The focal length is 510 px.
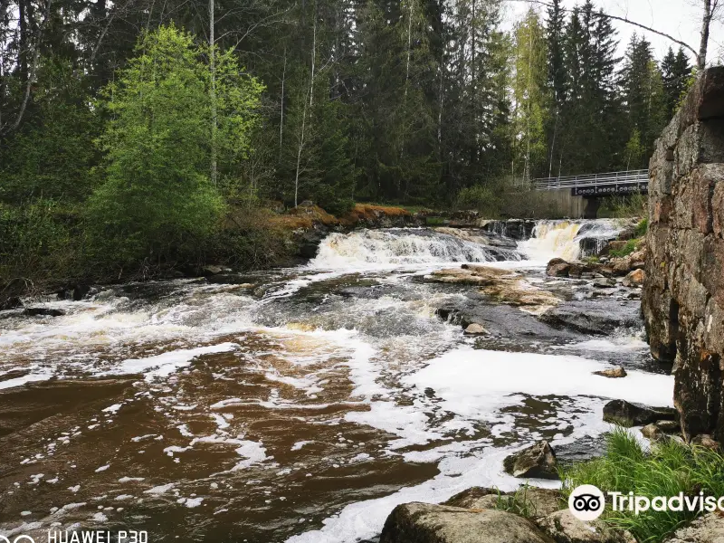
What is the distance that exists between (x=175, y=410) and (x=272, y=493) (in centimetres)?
225

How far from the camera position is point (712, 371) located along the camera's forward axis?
382 centimetres

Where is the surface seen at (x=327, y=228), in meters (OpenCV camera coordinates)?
(-1.51, -1.86, 22.23)

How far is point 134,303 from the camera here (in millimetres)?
11951

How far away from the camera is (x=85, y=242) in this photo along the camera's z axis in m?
13.8

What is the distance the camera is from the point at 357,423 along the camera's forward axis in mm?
5371

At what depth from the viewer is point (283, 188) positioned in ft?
78.4

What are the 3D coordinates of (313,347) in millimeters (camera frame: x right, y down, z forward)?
(-812, 1270, 8629)

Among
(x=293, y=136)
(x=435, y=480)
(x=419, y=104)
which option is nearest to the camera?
(x=435, y=480)

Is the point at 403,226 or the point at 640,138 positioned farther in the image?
the point at 640,138

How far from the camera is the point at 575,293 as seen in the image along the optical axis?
12.1 meters

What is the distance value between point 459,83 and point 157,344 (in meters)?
27.4

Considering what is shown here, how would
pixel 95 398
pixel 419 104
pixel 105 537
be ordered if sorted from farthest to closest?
pixel 419 104 > pixel 95 398 > pixel 105 537

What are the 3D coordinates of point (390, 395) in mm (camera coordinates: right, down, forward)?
(345, 1504, 6201)

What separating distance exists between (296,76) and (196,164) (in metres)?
9.65

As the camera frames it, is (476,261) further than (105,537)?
Yes

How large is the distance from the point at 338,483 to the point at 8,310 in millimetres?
10225

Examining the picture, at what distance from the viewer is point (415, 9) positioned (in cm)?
2905

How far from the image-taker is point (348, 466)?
4.38 meters

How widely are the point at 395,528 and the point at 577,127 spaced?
134 feet

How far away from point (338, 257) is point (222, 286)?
21.4 ft

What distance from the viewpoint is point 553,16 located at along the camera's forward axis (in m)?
42.3

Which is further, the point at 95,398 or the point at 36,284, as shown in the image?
the point at 36,284
